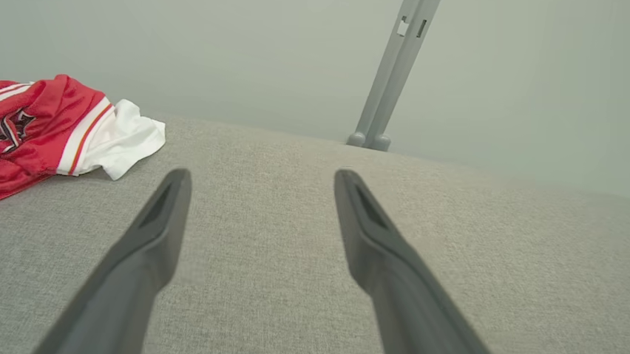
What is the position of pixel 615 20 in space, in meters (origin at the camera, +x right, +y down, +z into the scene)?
(0.575, -0.303, 0.755)

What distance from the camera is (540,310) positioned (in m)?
0.313

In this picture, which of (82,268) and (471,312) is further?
(471,312)

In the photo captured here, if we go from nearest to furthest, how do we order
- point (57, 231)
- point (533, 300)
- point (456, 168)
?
point (57, 231) < point (533, 300) < point (456, 168)

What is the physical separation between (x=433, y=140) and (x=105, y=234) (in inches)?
29.70

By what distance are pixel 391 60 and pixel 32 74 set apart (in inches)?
27.97

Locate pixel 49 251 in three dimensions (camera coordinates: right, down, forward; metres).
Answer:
(-0.179, 0.052, 0.218)

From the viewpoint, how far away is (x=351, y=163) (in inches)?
17.14

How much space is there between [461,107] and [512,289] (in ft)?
1.878

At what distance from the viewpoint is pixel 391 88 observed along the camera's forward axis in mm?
769

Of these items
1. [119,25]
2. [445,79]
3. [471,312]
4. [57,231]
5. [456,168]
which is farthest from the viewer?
[445,79]

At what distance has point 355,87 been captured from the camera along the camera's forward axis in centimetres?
74.9

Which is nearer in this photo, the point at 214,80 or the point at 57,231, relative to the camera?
the point at 57,231

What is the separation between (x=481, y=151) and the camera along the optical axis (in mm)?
896

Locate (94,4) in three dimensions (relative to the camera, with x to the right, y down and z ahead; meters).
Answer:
(-0.389, -0.310, 0.565)

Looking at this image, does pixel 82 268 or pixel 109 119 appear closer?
pixel 82 268

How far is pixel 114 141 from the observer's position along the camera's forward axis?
11.72 inches

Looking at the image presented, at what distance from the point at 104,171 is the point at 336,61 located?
527 mm

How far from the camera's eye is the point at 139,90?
67.0 centimetres

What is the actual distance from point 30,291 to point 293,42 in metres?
0.597

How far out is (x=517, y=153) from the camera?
35.92 inches

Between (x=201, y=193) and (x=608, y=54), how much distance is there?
0.882 metres

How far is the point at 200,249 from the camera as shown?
0.845ft
